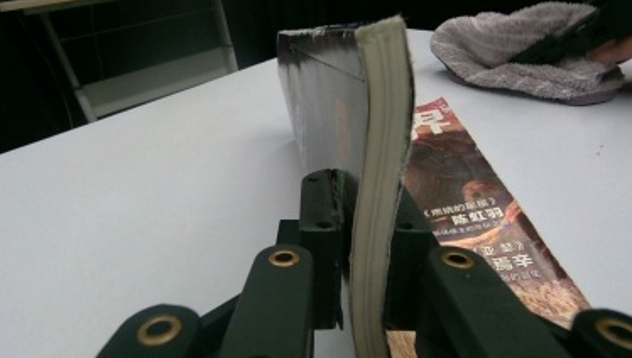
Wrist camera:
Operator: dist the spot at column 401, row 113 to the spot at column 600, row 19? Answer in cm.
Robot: ~31.1 cm
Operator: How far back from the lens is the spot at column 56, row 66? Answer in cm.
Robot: ~148.2 cm
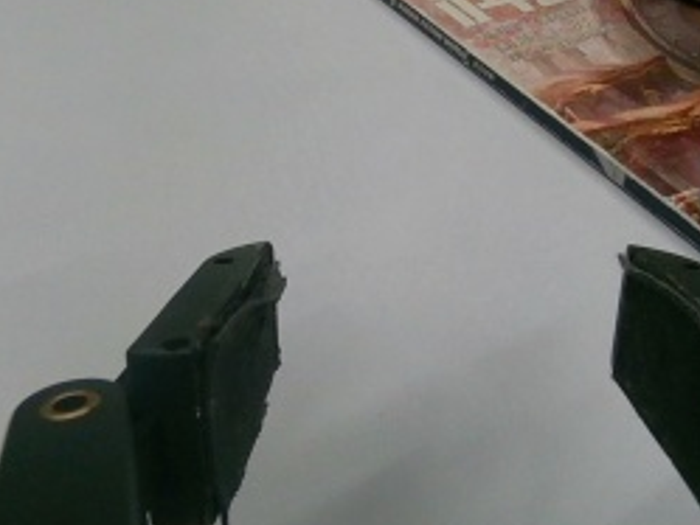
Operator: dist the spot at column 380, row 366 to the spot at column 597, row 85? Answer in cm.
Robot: ~14.0 cm
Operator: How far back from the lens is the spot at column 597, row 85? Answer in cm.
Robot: ~21.6 cm
